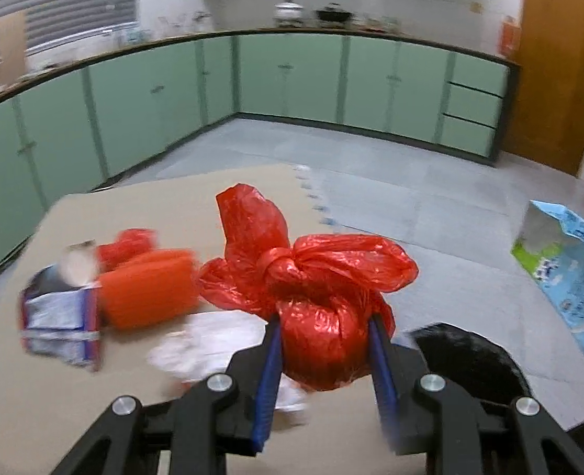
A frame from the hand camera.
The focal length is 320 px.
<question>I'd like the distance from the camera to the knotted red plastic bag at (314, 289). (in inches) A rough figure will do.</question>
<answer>4 in</answer>
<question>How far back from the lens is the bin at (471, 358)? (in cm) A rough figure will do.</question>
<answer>53 cm</answer>
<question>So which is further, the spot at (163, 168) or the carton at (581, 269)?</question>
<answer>the spot at (163, 168)</answer>
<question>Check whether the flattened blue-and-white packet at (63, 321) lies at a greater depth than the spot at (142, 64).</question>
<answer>no</answer>
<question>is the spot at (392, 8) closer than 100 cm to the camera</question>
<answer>no</answer>
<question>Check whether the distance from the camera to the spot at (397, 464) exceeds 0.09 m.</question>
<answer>yes</answer>
